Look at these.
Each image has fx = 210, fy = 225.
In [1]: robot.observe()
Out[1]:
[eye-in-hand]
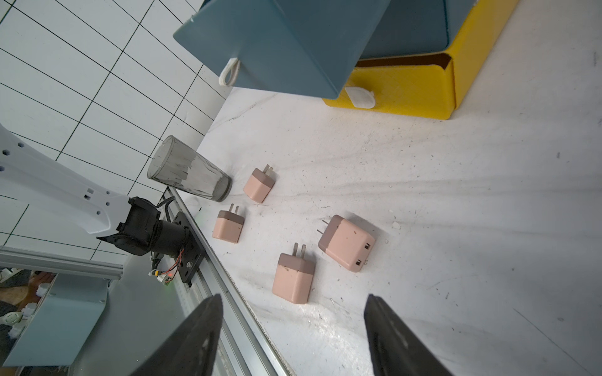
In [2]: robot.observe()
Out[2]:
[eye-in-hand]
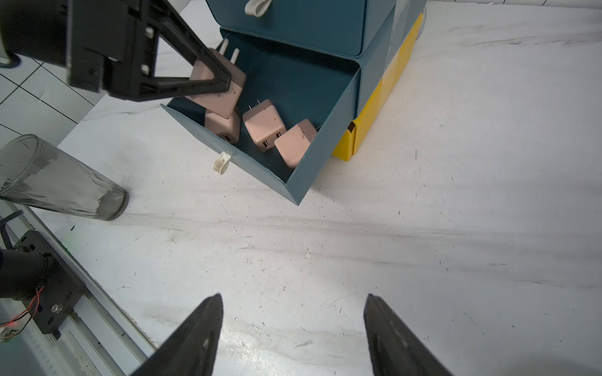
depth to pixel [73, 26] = 12 cm.
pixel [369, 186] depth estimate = 30 cm.
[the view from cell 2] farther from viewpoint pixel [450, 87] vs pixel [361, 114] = Pixel [450, 87].
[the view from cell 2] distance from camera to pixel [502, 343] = 21 cm.
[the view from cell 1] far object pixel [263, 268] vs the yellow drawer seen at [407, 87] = Pixel [263, 268].
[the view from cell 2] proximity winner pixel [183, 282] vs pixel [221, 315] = Pixel [221, 315].
